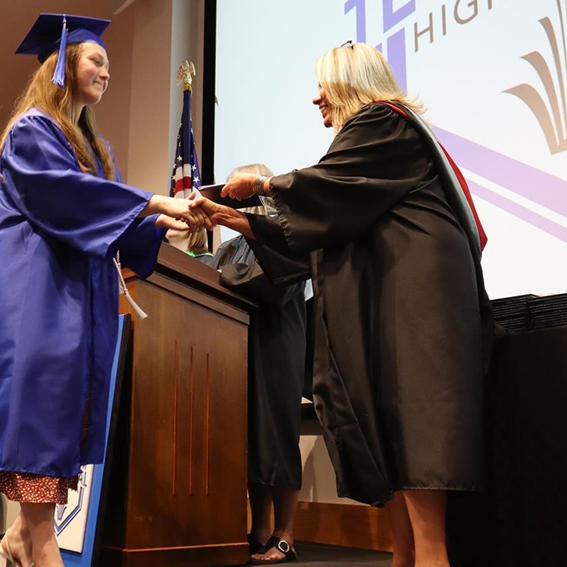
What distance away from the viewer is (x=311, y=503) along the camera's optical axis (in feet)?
12.4

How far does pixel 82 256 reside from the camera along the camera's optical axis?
2.01 metres

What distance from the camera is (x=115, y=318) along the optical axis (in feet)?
6.89

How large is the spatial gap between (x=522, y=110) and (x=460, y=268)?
150 centimetres

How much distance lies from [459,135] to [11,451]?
234 centimetres

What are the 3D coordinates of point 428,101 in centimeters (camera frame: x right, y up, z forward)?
(67, 84, 350)

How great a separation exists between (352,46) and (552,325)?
96 cm

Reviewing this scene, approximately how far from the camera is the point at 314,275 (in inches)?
79.8

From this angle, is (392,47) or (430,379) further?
(392,47)

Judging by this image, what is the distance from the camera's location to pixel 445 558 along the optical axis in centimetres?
173

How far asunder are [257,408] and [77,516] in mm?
859

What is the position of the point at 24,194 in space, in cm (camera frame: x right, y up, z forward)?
(-67, 23, 197)

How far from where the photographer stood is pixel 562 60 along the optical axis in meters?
2.95

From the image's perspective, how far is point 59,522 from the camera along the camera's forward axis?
8.46ft

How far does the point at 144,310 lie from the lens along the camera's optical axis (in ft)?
8.40

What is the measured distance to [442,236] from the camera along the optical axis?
1861 millimetres

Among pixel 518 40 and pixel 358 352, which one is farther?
pixel 518 40

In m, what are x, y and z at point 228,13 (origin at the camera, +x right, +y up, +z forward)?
(-0.38, 1.88, 5.27)

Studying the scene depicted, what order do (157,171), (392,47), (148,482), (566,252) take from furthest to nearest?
(157,171) → (392,47) → (566,252) → (148,482)

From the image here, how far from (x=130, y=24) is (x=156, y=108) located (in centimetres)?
153

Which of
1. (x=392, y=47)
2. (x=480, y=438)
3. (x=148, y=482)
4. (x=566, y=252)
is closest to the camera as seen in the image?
(x=480, y=438)

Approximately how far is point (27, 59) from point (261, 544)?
5.84 meters
